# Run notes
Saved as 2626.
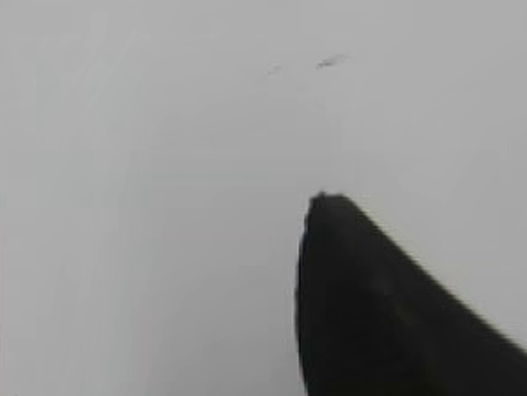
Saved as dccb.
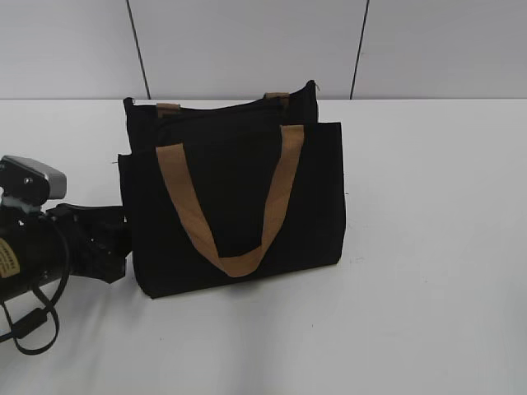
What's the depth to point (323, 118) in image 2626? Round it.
15 in
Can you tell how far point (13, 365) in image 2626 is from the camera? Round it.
13 in
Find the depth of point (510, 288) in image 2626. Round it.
14 in
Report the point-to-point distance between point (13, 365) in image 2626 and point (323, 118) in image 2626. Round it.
6 in
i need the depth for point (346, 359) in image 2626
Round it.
4 in
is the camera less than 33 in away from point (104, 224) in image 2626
yes
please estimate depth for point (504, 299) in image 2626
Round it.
14 in
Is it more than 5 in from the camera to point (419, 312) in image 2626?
no
